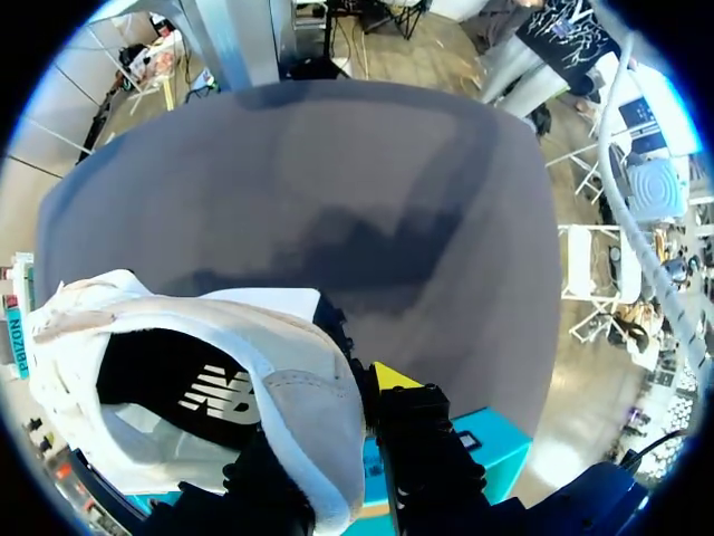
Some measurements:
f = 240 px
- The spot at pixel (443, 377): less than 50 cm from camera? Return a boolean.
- true
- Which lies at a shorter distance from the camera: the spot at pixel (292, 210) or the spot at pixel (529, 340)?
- the spot at pixel (292, 210)
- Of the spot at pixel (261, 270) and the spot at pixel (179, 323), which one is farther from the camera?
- the spot at pixel (261, 270)
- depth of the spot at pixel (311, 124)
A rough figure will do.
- approx. 32 cm
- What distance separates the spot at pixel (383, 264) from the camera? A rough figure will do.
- approx. 33 cm
